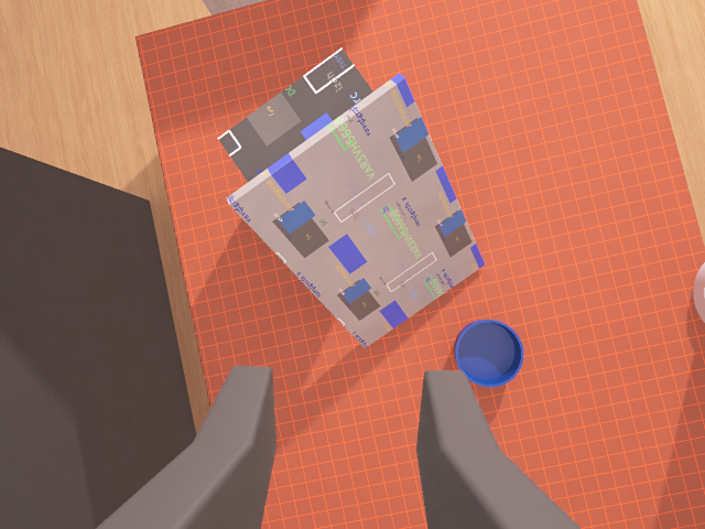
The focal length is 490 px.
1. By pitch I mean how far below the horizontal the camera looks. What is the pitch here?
84°
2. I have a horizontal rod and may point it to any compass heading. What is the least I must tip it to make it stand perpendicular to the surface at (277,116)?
90°
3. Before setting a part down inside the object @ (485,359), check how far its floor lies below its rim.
1.9 cm
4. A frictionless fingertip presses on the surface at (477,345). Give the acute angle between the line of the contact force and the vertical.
0°
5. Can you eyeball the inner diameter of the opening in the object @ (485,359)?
5.7 cm
